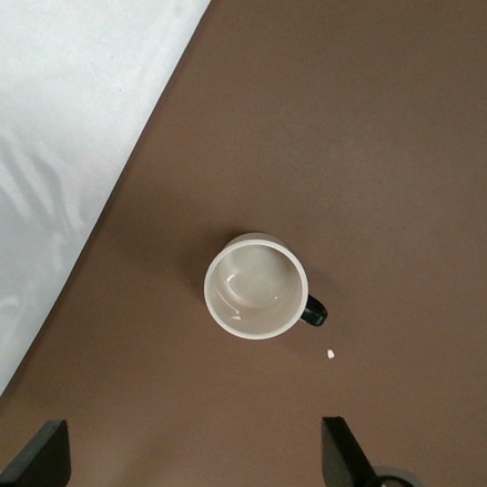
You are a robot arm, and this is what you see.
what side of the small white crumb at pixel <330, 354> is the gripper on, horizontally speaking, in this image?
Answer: left
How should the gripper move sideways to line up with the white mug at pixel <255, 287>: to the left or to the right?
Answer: right
